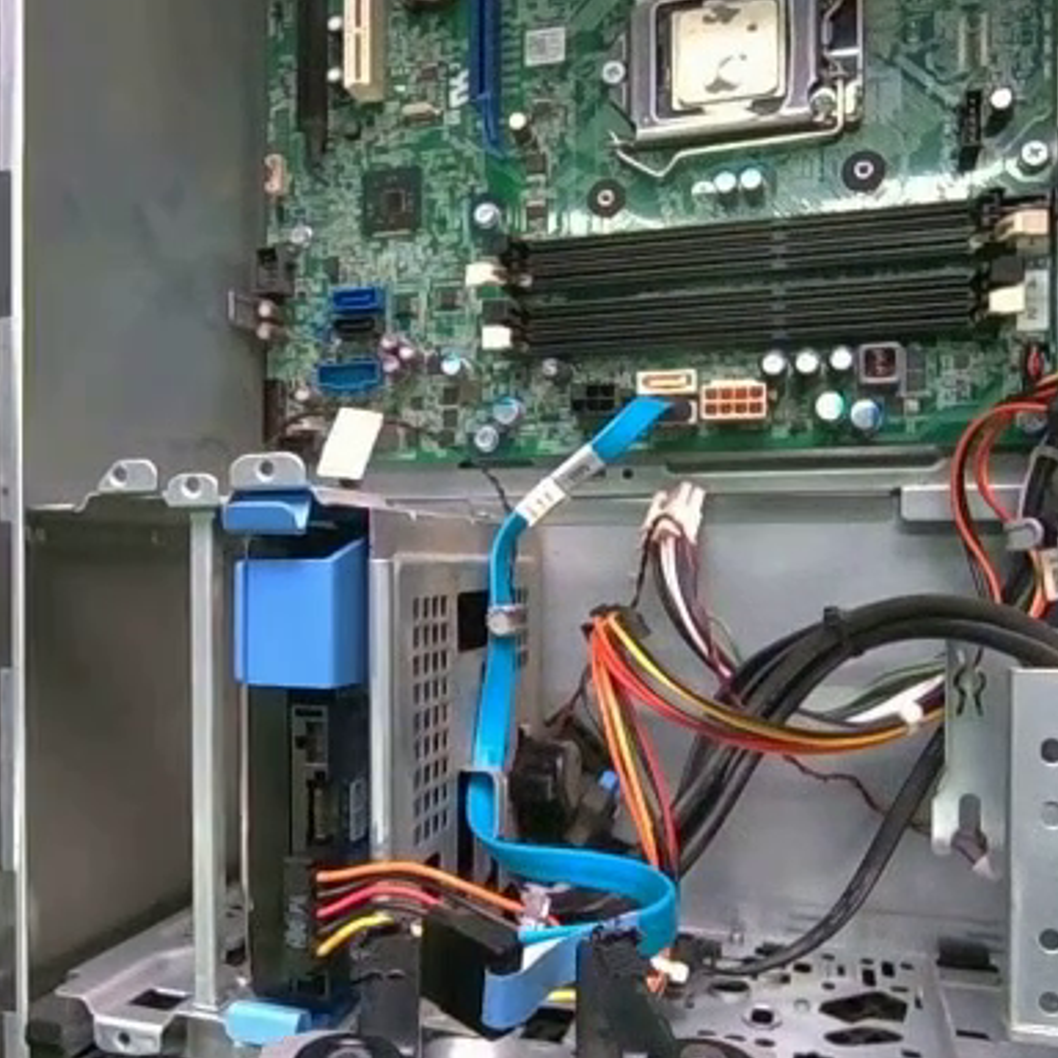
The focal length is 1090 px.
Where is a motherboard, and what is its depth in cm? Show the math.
Location: (706, 150)
Endpoints: (265, 177), (1051, 177)
Size in the image = 1051 - 265 = 786 px
True size: about 24.4 cm
Distance = focal length * true size / size in the image = 1090 * 24.4 / 786 = 33.8 cm
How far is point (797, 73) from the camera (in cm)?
31.8
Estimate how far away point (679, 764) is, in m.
0.349
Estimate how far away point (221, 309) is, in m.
0.366
